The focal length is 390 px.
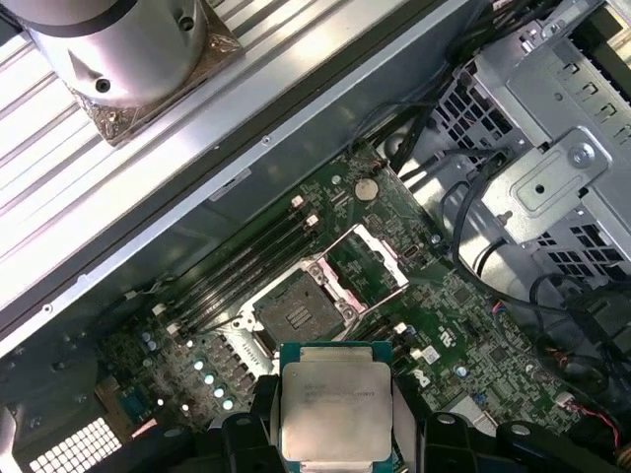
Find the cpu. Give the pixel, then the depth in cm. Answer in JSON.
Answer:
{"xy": [335, 398], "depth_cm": 15.2}

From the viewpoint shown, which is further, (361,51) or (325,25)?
(325,25)

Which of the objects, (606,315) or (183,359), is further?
(183,359)

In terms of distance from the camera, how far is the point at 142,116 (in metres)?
0.37

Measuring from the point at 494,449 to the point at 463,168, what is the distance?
291 millimetres

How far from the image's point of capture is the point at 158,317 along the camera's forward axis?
32.5cm

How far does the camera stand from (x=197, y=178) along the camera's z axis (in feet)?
0.65

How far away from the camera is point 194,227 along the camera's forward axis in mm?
262

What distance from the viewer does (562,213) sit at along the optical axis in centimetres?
25.9

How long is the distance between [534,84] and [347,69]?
0.497 ft

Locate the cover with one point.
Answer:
(382, 253)

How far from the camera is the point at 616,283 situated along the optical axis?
282mm

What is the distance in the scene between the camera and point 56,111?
38.3cm

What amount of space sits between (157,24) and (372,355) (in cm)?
30.7

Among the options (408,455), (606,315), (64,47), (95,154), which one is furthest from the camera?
(95,154)

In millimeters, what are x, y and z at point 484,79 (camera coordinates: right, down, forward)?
(119, -112, 268)

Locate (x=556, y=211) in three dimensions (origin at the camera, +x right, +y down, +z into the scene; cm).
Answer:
(16.2, -2.0, 25.9)

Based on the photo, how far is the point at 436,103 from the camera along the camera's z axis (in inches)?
13.18

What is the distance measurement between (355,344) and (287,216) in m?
0.19
